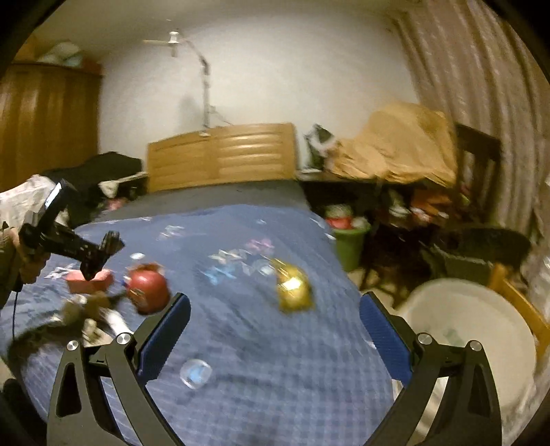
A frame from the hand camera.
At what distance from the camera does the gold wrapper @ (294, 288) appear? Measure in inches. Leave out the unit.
11.5
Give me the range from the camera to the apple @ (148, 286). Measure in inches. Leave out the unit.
11.1
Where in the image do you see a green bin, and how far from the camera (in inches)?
(349, 240), 48.4 inches
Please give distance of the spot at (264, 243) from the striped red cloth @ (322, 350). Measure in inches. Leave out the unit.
can't see any striped red cloth
